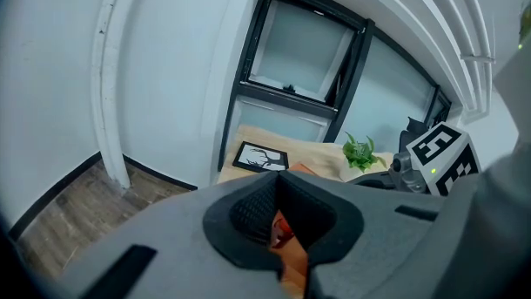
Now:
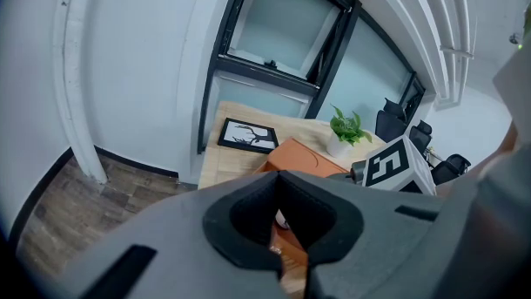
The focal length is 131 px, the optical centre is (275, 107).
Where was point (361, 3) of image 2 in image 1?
[374, 22]
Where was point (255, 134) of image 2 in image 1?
[268, 158]
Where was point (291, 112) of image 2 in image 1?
[309, 135]
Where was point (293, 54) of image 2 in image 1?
[311, 78]
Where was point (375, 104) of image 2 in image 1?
[398, 124]
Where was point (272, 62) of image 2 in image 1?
[291, 86]
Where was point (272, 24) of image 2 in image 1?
[289, 51]
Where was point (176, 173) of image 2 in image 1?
[195, 187]
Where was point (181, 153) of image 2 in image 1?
[202, 170]
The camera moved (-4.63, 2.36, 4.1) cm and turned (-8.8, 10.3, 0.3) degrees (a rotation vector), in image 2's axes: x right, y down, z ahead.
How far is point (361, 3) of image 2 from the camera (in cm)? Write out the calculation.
Same point in image 1: (374, 22)
Lens distortion: too large to triangulate
Depth by eye ~ 84.6 cm
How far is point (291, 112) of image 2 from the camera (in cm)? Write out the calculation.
Same point in image 1: (309, 135)
Lens distortion: small
Corrected for the turn = (309, 135) rotated by (8.8, -10.3, -0.3) degrees = (284, 114)
Shift in x = 284 - 291 = -7 px, too small to triangulate
Depth by eye ~ 124.0 cm
